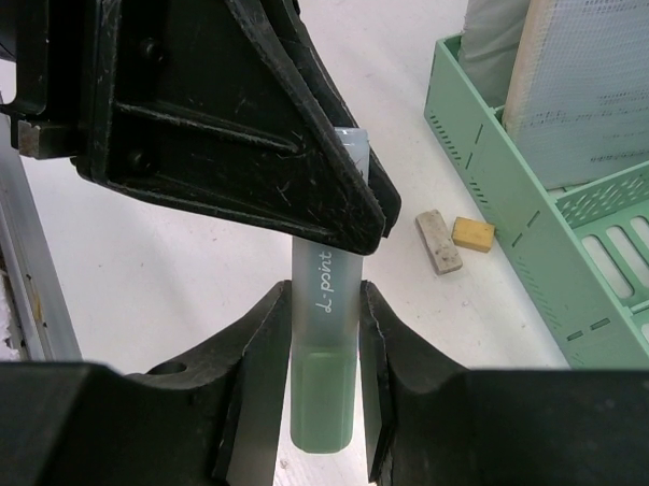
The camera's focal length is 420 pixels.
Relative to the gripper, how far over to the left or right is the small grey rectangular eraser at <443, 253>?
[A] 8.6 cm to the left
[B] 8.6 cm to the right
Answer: B
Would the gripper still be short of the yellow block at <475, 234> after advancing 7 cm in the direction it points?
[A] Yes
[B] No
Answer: A
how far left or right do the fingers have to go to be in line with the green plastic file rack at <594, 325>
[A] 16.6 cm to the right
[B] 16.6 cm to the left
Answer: A
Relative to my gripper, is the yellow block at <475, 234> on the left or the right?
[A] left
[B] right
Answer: B
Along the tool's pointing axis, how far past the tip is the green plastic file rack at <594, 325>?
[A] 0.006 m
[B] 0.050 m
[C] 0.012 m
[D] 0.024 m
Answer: B
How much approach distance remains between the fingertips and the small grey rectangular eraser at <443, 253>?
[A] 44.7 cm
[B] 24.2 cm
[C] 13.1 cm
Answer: C
